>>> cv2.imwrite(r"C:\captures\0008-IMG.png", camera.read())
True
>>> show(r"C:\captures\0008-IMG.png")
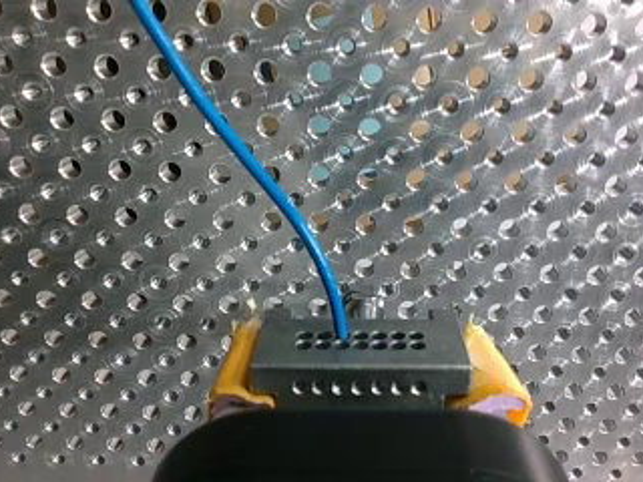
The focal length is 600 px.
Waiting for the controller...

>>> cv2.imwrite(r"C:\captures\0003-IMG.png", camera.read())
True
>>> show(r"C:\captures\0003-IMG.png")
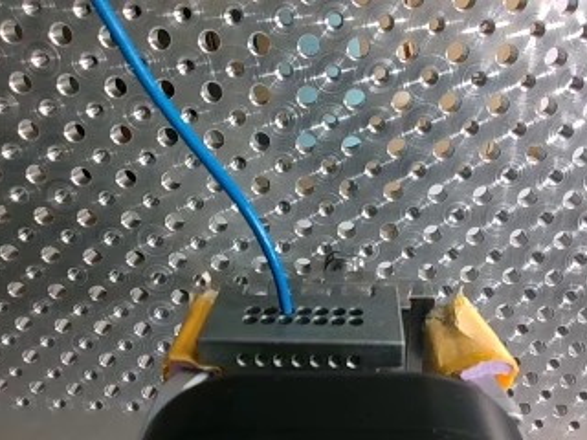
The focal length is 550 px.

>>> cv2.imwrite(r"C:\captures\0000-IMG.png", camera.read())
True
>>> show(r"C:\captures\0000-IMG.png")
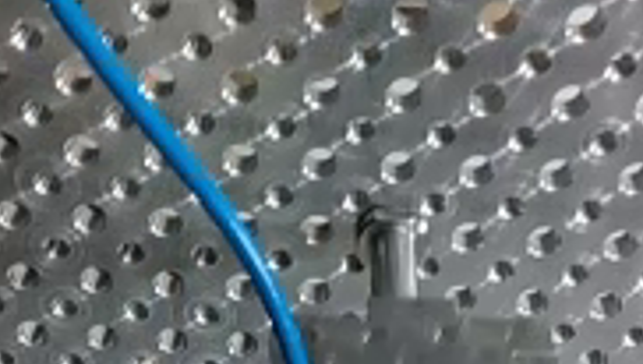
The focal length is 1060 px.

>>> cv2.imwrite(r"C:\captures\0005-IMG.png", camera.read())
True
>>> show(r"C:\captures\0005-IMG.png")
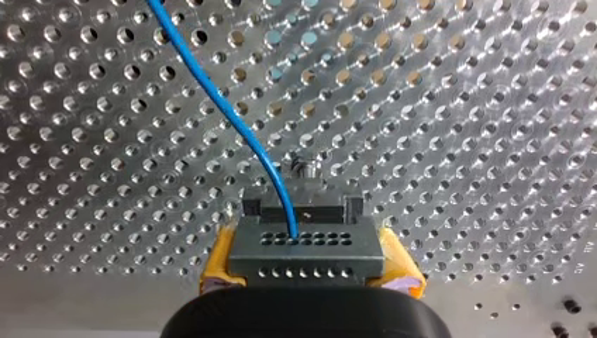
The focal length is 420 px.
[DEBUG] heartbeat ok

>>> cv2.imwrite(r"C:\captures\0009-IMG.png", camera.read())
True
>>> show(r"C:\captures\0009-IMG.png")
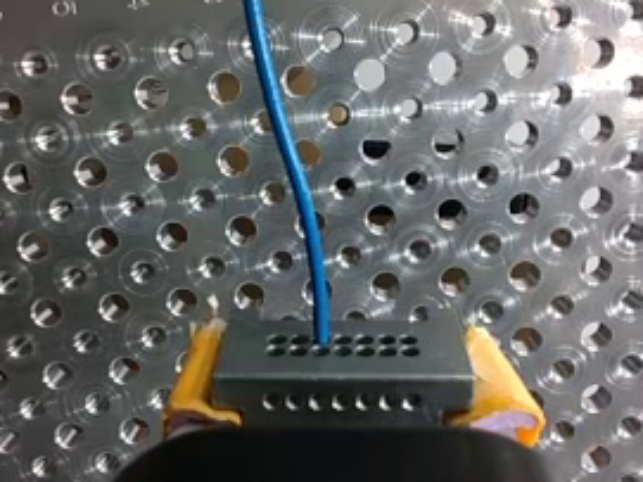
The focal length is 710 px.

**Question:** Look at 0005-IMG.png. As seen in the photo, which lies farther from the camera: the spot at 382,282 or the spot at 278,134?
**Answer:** spot at 278,134

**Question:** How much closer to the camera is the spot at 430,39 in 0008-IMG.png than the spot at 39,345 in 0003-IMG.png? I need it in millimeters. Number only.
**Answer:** 69

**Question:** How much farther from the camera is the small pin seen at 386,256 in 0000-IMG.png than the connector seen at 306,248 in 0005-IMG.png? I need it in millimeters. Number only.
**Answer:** 153

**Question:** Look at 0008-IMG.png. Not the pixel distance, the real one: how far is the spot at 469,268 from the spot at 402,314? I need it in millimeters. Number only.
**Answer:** 37

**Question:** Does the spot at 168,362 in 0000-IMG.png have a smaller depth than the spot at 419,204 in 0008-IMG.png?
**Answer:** no

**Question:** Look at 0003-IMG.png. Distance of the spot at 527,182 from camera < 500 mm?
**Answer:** yes

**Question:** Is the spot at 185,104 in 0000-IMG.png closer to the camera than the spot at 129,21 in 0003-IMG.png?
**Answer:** no

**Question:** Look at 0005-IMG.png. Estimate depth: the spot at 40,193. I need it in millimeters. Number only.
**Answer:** 286

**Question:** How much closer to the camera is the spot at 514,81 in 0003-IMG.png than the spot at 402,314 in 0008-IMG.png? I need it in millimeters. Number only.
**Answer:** 47

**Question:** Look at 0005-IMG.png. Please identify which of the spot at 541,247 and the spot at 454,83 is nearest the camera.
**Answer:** spot at 454,83

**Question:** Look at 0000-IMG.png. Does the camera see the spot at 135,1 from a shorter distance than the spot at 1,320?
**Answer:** yes

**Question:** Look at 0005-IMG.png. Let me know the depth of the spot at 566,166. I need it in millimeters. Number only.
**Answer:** 271

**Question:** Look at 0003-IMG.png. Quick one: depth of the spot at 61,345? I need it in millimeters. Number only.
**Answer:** 294

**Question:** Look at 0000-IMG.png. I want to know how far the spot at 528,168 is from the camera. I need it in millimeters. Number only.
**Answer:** 271

